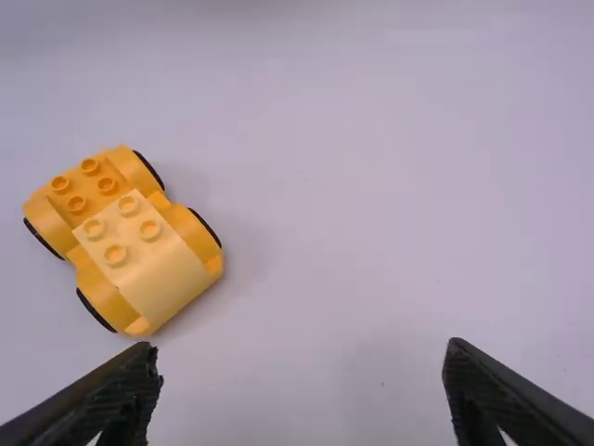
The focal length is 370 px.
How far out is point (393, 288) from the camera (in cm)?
18.6

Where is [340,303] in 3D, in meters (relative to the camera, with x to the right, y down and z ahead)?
(0.021, 0.038, 0.181)

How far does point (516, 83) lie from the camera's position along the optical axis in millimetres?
263

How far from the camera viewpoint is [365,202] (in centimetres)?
21.0

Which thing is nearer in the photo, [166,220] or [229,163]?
[166,220]

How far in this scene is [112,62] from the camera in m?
0.256

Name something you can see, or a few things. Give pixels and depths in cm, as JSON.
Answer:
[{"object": "pale block", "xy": [144, 252], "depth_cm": 14.9}]

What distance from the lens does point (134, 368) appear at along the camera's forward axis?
0.273 ft

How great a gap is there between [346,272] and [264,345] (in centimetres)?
5.5

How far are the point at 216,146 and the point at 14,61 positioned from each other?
6.48 inches

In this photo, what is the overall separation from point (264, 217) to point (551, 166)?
0.183 m

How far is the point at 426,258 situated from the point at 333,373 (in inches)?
3.06

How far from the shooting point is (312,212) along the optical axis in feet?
0.672

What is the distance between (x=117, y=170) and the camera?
184 mm

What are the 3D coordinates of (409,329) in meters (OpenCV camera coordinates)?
(0.054, 0.050, 0.177)

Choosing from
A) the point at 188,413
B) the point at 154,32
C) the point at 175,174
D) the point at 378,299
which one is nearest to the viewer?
the point at 188,413

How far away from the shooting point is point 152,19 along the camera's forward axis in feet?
0.920

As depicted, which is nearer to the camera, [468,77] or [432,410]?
[432,410]
